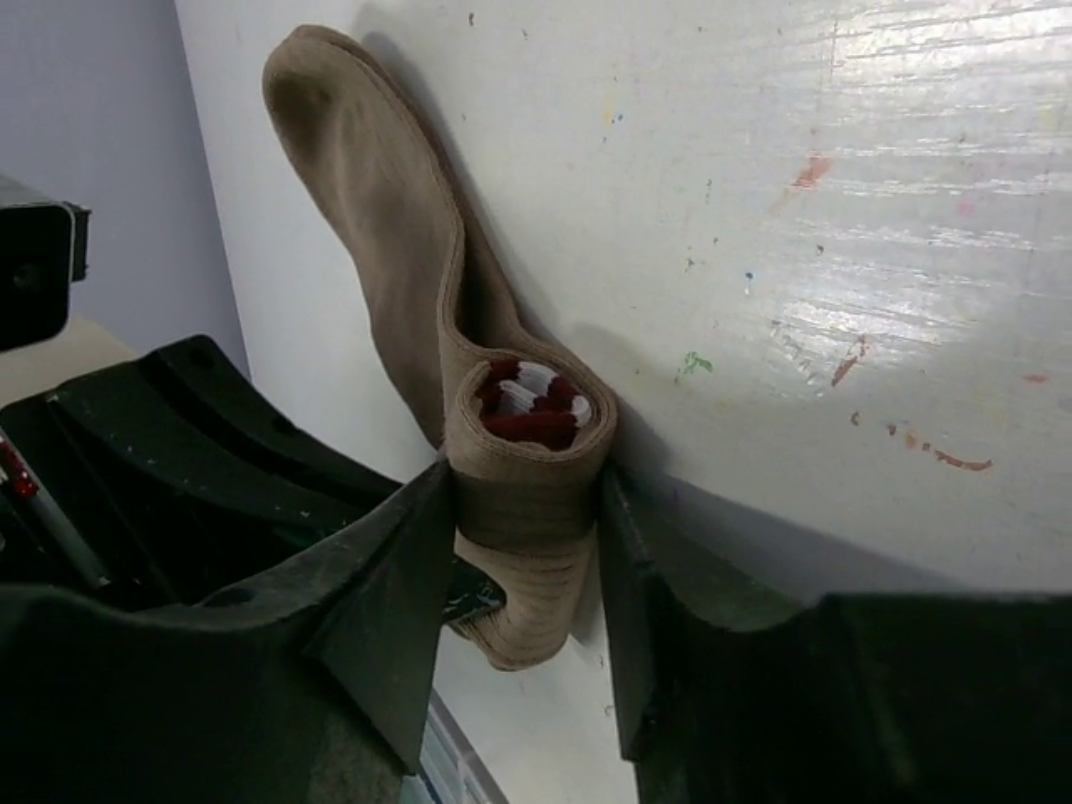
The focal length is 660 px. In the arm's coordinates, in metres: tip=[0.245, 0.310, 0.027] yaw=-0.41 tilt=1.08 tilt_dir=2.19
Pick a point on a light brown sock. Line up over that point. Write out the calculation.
Light brown sock: at (365, 154)
Spot straight below the gripper: (526, 480)
Error right in the image: about -0.103 m
Error up in the image: about 0.066 m
Image right, in the arm's axes = (cos(yaw), sin(yaw)) = (cos(-0.41), sin(-0.41)) = (0.917, -0.399)
Image up, in the arm's axes = (-sin(yaw), cos(yaw)) = (0.399, 0.917)
Move = error right * image right + error up * image up = -0.103 * (0.917, -0.399) + 0.066 * (0.399, 0.917) = (-0.068, 0.102) m
Target = tip + move = (0.245, 0.310) + (-0.068, 0.102) = (0.177, 0.412) m
Distance to move = sqrt((-0.068)^2 + 0.102^2) = 0.123 m
Already lined up (within 0.02 m)? 0.123 >= 0.02, so no
